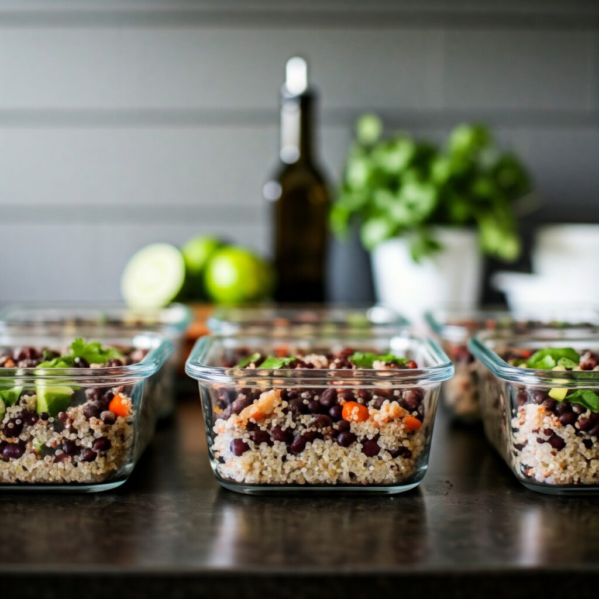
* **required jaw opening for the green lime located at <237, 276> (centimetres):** 5.3
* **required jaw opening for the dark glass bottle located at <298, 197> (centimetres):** 6.2
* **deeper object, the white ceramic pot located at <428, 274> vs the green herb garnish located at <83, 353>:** white ceramic pot
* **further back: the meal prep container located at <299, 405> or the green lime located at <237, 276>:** green lime
